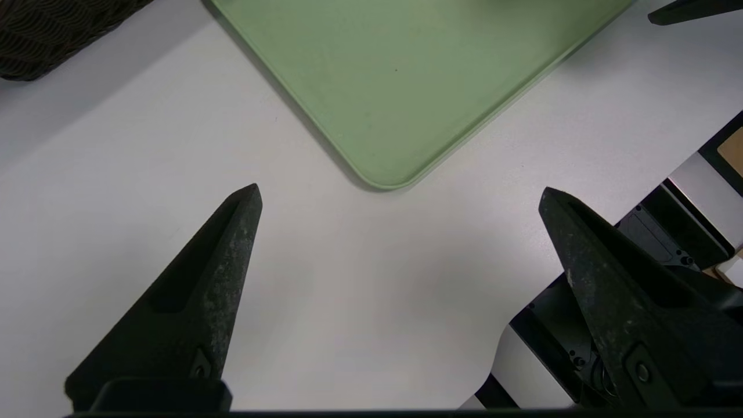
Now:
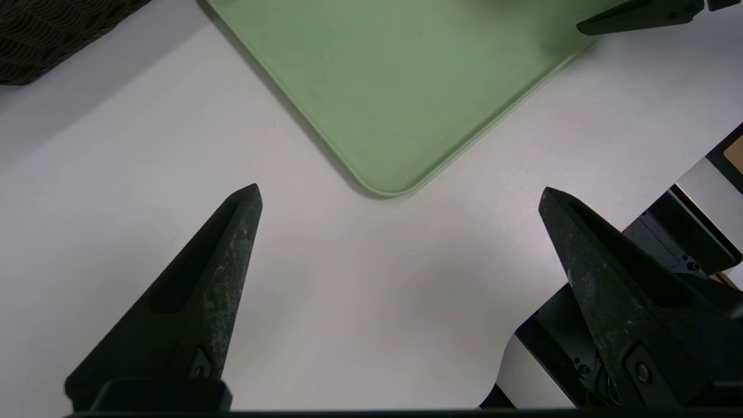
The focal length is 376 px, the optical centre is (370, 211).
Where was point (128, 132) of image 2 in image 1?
[133, 127]
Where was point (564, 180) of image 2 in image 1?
[559, 174]
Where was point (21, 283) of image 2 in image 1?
[29, 272]
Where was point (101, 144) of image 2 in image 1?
[107, 138]
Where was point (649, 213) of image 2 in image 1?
[643, 208]
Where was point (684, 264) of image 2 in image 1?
[678, 258]
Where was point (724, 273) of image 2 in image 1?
[718, 268]
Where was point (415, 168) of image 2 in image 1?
[413, 162]
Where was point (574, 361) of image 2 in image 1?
[570, 353]
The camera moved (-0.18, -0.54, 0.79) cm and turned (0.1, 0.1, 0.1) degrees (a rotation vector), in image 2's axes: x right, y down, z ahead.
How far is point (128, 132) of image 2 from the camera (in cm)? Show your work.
Same point in image 1: (133, 127)
Lens distortion: small
Corrected for the turn = (133, 127) rotated by (-0.1, -0.1, -0.1) degrees = (132, 128)
Shift in x = 132 − 128 = 4 px, too small to triangulate
Estimated depth ≈ 30.9 cm
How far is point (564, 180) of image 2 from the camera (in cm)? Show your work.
Same point in image 1: (559, 174)
Lens distortion: small
Corrected for the turn = (559, 174) rotated by (-0.1, -0.1, -0.1) degrees = (558, 174)
Shift in x = 558 − 564 = -6 px, too small to triangulate
Estimated depth ≈ 32.2 cm
